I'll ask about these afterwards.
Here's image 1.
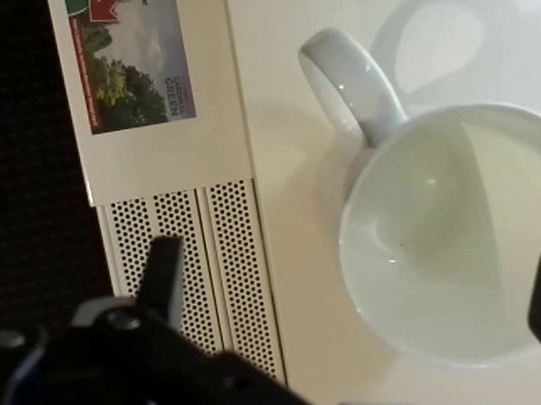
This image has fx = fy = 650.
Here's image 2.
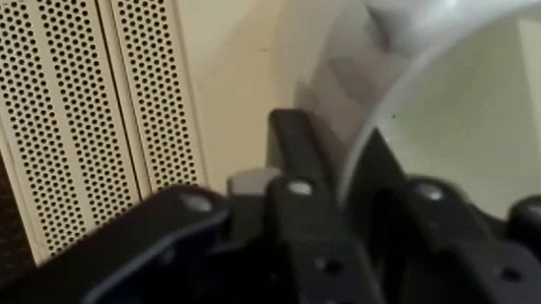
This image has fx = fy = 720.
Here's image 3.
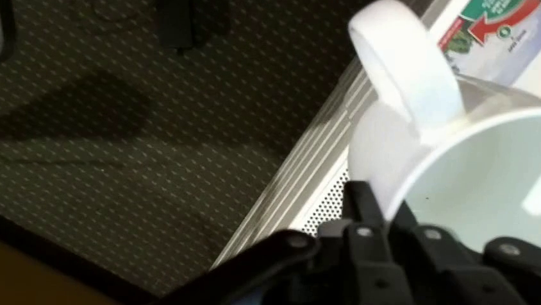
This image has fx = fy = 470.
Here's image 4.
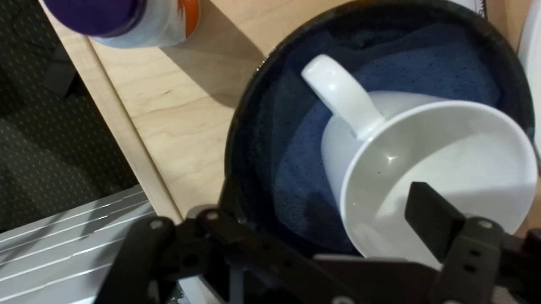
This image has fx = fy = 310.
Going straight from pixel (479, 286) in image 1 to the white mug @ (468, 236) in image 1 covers 3 cm.
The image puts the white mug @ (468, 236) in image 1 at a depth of 30 cm.
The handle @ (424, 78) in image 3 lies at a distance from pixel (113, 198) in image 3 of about 118 cm.
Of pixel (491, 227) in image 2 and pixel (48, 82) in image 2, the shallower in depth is pixel (491, 227) in image 2.
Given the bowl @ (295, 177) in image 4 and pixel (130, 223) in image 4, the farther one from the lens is pixel (130, 223) in image 4.
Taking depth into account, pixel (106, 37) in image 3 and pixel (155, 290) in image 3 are 69 cm apart.
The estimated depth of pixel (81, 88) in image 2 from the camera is 42 cm.
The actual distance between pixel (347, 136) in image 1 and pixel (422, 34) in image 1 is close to 6 cm.
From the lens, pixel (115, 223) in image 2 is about 11 cm away.
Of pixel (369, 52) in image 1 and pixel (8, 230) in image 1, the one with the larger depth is pixel (8, 230) in image 1.
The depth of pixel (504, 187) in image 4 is 16 cm.
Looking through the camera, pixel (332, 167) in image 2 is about 15 cm away.
